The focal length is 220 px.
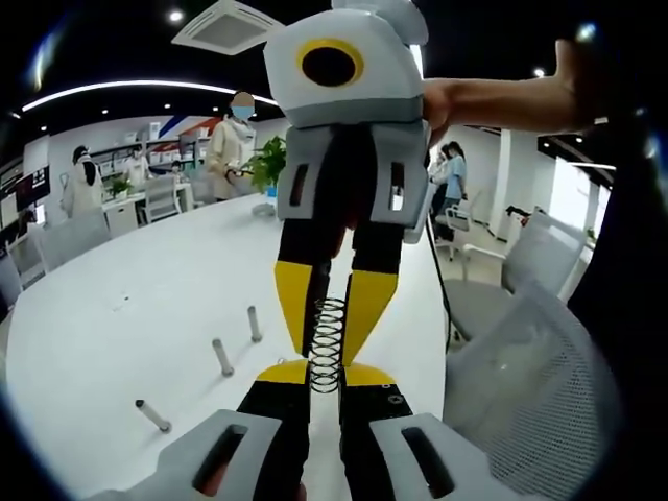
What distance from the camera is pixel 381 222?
0.316ft

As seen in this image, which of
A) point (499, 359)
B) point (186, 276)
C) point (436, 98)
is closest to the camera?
point (436, 98)

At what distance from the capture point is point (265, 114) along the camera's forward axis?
17.454 ft

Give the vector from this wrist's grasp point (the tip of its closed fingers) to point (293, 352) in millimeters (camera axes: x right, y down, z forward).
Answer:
(-51, 68, 167)

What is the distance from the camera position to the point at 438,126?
138 millimetres

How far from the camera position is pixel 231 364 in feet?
0.815

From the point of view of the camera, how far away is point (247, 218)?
882 mm

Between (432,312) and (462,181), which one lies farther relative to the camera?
(462,181)

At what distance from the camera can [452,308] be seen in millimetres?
828

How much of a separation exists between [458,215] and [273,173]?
2.812 m

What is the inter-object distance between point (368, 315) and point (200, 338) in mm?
296

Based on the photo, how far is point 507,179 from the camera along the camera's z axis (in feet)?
10.149

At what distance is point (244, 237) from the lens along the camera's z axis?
0.678 meters

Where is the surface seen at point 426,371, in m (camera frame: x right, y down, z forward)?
(0.134, 0.152, 0.253)

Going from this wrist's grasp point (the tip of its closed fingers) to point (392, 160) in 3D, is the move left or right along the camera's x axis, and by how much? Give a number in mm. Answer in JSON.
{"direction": "right", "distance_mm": 29}

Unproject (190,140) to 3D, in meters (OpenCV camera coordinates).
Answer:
(-2.528, -2.200, 3.035)

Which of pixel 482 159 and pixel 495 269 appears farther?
pixel 482 159

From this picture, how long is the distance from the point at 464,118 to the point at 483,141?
228.34 inches

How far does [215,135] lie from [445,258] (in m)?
2.925

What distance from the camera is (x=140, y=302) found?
12.80 inches

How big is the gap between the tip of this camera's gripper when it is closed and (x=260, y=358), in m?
0.192

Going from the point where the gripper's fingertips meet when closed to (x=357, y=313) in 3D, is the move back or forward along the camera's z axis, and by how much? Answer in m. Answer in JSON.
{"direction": "back", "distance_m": 0.021}

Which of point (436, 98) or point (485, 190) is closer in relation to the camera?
point (436, 98)

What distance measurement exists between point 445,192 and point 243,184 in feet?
8.787

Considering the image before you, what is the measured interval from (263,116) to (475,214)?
21.178ft

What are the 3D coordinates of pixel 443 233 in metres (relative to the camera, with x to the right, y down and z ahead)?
(1.740, -0.406, 3.008)

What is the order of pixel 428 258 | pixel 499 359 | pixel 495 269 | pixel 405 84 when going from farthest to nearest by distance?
pixel 495 269 > pixel 428 258 > pixel 499 359 > pixel 405 84
